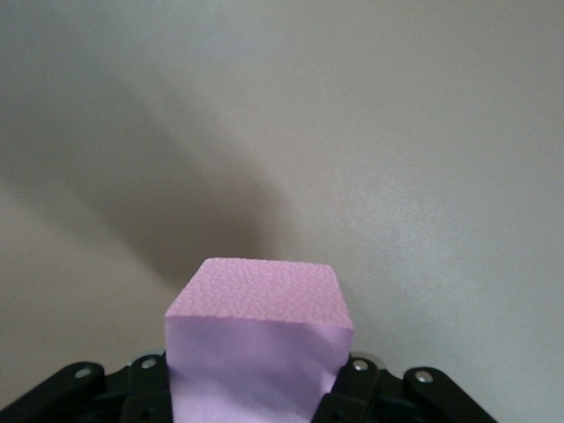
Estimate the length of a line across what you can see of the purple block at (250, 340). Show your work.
Physical size ≈ 5.9 cm
Endpoints: (166, 340), (351, 340)
Apparent size = 351 − 166 = 185 px
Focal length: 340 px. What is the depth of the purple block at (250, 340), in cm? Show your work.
Distance = focal length × physical size / apparent size = 340 × 5.9 / 185 = 10.8 cm
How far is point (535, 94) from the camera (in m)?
0.206
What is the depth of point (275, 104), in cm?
20.0
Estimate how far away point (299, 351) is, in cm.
10.8
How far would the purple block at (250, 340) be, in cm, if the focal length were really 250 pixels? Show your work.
Distance = focal length × physical size / apparent size = 250 × 5.9 / 185 = 8.0 cm
